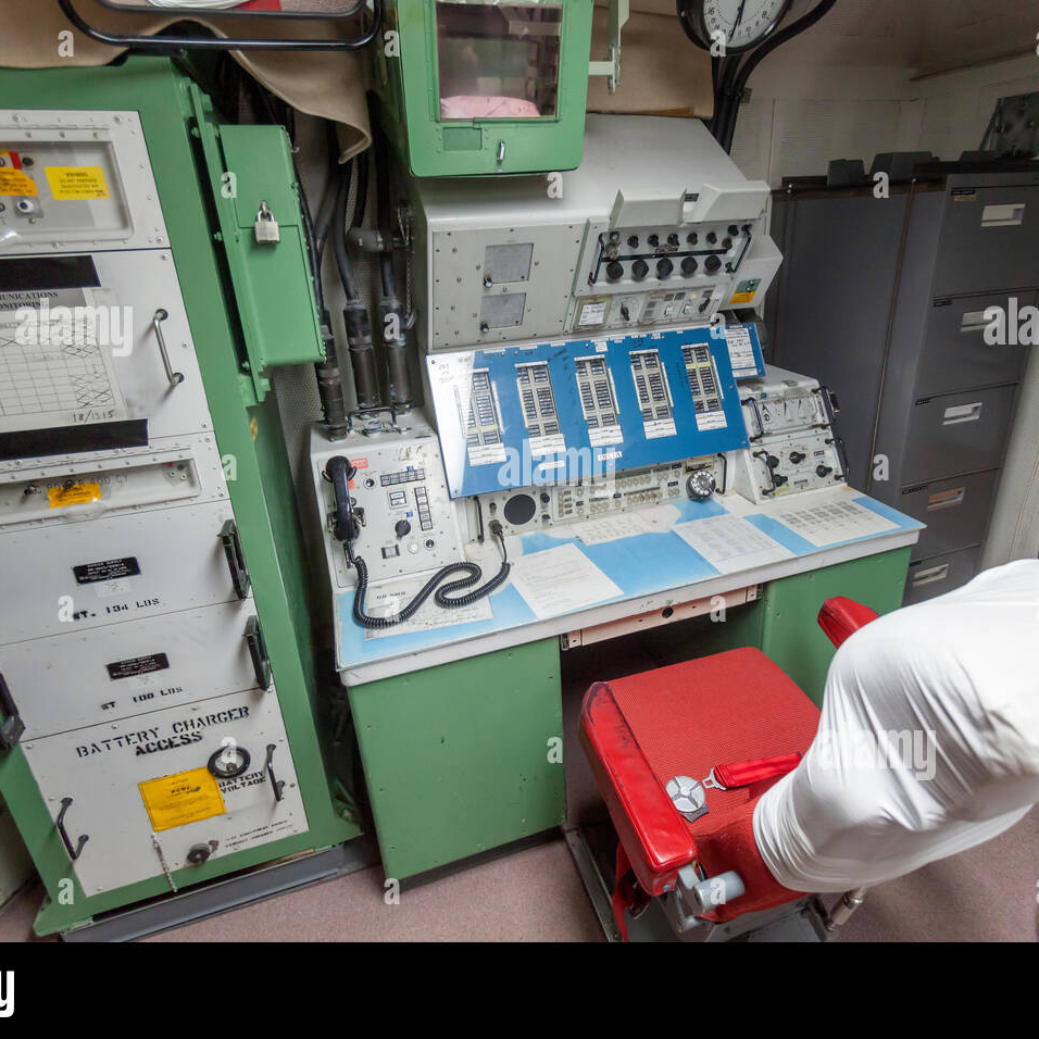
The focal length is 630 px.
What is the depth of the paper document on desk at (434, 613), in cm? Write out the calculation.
Opposite edges: (362, 631), (491, 609)
Actual size ≈ 36.8 cm
Size in pixels = √((491 − 362)² + (631 − 609)²) = 131 px
Depth = focal length × actual size / size in pixels = 630 × 36.8 / 131 = 177.0 cm
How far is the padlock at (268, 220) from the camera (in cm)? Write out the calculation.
Opposite edges: (263, 201), (266, 245)
Actual size ≈ 10.6 cm
Size in pixels = √((266 − 263)² + (245 − 201)²) = 44 px
Depth = focal length × actual size / size in pixels = 630 × 10.6 / 44 = 151.8 cm
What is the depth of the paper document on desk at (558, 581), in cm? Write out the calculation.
Opposite edges: (510, 569), (621, 595)
Actual size ≈ 34.3 cm
Size in pixels = √((621 − 510)² + (595 − 569)²) = 114 px
Depth = focal length × actual size / size in pixels = 630 × 34.3 / 114 = 189.6 cm
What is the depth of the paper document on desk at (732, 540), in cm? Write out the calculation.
Opposite edges: (674, 528), (792, 556)
Actual size ≈ 39.8 cm
Size in pixels = √((792 − 674)² + (556 − 528)²) = 121 px
Depth = focal length × actual size / size in pixels = 630 × 39.8 / 121 = 207.2 cm
